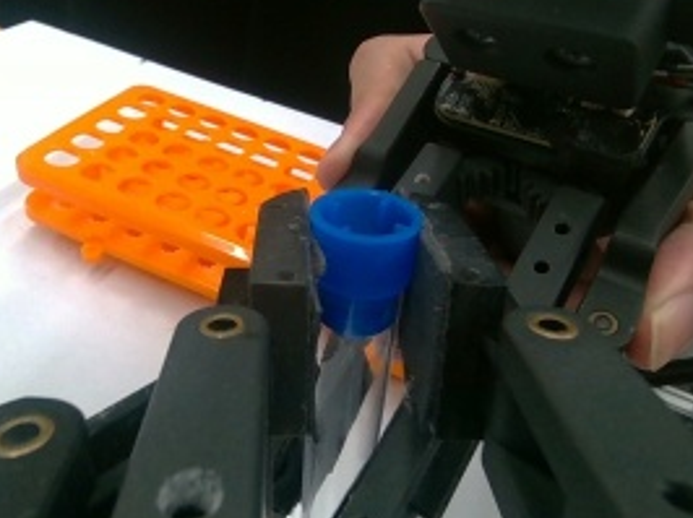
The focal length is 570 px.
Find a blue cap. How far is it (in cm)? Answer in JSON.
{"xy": [345, 212], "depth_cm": 10.6}
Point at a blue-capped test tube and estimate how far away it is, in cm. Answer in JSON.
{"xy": [350, 355], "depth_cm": 9.7}
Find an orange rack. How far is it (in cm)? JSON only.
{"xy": [155, 175], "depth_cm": 30.5}
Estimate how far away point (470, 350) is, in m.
0.080
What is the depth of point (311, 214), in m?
0.099
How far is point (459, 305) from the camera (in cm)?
7.9
